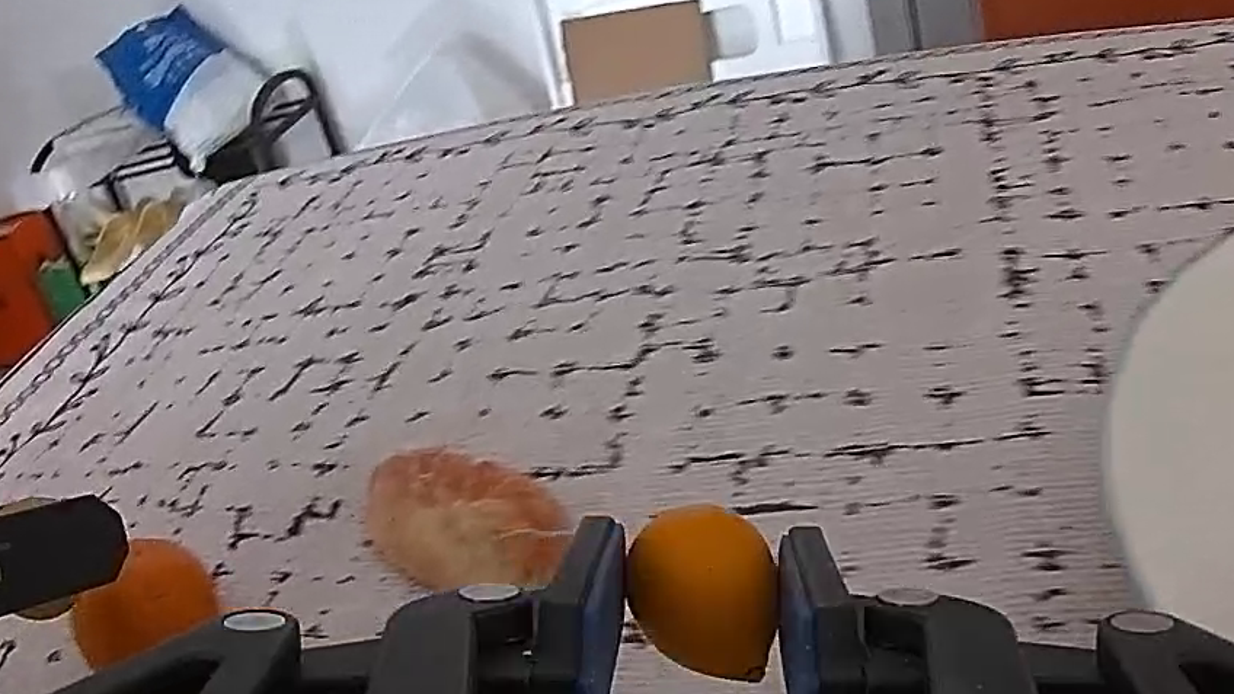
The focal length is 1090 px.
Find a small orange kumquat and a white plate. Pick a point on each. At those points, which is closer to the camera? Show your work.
Small orange kumquat: at (705, 589), depth ≈ 12.1 cm
White plate: at (1233, 332), depth ≈ 22.6 cm
Depths: 12.1 < 22.6
Answer: small orange kumquat
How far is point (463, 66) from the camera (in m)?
1.696
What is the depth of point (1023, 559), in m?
0.223
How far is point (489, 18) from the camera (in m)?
1.797
